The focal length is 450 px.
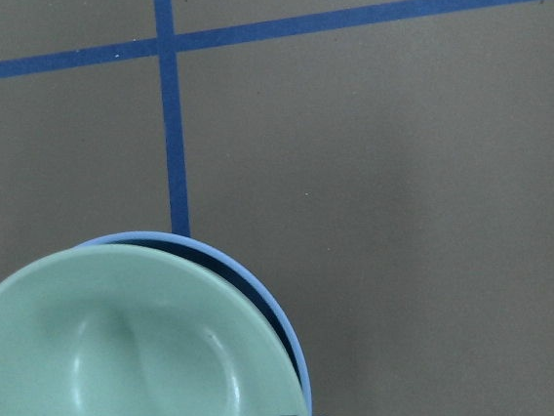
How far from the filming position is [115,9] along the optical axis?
0.250m

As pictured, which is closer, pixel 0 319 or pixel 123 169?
pixel 0 319

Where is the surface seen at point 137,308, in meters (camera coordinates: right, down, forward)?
(-0.059, 0.042, 0.189)

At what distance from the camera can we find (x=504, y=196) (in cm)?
22.9

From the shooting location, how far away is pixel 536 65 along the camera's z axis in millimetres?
232

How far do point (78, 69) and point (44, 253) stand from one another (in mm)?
105

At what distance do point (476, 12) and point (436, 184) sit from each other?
0.093m

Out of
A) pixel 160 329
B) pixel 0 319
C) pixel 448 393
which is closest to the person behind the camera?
pixel 0 319

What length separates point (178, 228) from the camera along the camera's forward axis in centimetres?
24.2

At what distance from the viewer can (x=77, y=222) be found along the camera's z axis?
246 millimetres

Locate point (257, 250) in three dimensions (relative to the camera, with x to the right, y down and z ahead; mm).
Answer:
(-10, 22, 237)

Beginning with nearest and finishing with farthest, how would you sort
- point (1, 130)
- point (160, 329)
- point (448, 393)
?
point (160, 329) < point (448, 393) < point (1, 130)

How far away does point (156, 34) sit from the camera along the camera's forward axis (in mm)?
248

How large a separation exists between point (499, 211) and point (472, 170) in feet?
0.080

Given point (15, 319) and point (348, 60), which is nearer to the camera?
point (15, 319)

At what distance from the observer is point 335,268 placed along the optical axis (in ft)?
0.767

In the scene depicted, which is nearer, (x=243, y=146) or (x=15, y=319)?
(x=15, y=319)

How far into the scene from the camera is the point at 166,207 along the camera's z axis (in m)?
0.242

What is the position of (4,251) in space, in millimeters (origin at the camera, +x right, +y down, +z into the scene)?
(-153, 24, 248)

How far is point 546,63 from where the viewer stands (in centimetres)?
23.1

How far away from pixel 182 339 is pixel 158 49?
0.156m

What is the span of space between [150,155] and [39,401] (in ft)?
0.418

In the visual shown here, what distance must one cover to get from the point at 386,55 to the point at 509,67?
0.062 m
